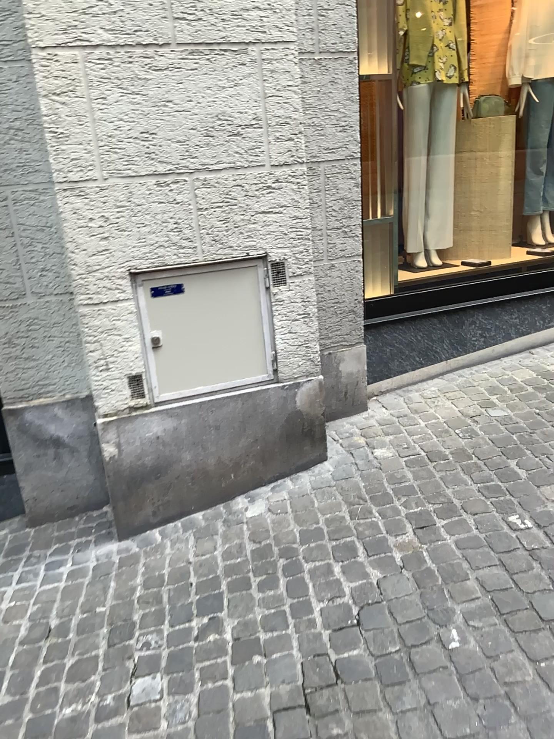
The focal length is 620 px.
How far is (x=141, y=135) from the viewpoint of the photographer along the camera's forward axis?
7.31 ft

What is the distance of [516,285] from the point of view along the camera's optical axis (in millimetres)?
3488

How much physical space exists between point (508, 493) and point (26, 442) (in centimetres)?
205

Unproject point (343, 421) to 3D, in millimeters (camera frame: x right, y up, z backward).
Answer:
(338, -300, -3080)

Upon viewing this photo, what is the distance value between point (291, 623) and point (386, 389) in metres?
1.60

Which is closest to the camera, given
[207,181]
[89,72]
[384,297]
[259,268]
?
[89,72]

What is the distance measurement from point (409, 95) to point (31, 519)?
2993 millimetres

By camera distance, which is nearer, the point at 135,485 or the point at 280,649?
the point at 280,649

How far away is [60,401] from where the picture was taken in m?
2.66

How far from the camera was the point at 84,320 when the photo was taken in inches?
91.4

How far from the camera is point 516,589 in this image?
1.91 m

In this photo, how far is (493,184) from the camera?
153 inches

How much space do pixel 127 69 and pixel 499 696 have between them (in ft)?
7.42

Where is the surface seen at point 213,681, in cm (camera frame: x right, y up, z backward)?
(-18, -93, -178)

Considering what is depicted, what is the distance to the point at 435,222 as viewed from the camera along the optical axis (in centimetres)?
381

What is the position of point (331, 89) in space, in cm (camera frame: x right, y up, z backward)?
(24, 119, -269)

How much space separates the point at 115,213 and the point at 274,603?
148 cm

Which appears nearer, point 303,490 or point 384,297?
point 303,490

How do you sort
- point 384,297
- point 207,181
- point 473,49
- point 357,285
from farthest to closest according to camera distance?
point 473,49 → point 384,297 → point 357,285 → point 207,181

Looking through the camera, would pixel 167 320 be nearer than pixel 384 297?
Yes

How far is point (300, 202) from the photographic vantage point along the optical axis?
8.22ft

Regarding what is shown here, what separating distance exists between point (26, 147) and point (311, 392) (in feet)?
4.93

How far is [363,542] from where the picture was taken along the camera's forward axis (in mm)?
2229
